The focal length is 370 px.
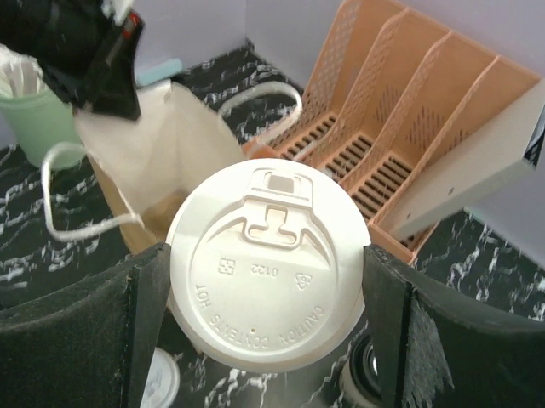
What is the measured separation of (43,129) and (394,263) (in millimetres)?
642

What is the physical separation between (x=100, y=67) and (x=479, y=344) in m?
0.345

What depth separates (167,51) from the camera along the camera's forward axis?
842 mm

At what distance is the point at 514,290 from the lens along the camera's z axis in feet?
2.048

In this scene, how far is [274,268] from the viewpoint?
0.146m

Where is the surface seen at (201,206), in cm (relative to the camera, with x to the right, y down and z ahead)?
(-2.8, 0.1, 14.7)

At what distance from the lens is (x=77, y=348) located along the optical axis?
0.079m

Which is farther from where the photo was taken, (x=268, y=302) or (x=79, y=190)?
(x=79, y=190)

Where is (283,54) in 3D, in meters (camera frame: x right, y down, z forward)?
(0.026, -0.360, 0.890)

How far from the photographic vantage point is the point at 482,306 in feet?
0.270

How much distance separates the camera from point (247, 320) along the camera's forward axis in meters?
0.142

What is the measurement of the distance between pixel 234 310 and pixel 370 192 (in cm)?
60.7

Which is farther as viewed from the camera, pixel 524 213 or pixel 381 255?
pixel 524 213

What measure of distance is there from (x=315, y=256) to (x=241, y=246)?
30 millimetres

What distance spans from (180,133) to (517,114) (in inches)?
17.59

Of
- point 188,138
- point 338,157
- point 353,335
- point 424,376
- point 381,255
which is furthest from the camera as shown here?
point 338,157

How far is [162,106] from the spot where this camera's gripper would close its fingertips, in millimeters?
328

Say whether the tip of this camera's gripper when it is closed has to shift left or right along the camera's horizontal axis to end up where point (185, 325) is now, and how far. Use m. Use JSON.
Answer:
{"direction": "left", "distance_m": 0.031}

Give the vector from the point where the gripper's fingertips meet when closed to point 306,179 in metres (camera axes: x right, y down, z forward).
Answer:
(0.017, -0.029, 0.001)

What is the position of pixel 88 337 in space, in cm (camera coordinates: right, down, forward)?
(-4.1, 3.0, 8.4)

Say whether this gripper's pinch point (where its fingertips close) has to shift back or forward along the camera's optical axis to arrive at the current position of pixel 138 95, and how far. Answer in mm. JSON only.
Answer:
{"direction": "forward", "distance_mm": 250}

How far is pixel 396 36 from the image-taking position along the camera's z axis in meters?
0.610

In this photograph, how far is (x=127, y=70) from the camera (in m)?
0.357

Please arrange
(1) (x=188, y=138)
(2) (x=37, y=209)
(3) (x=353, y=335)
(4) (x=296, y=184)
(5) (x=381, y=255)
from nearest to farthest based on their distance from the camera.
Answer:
(5) (x=381, y=255)
(4) (x=296, y=184)
(1) (x=188, y=138)
(3) (x=353, y=335)
(2) (x=37, y=209)

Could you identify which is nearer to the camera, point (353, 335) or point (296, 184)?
point (296, 184)

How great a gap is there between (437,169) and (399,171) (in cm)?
12.2

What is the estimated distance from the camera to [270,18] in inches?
33.90
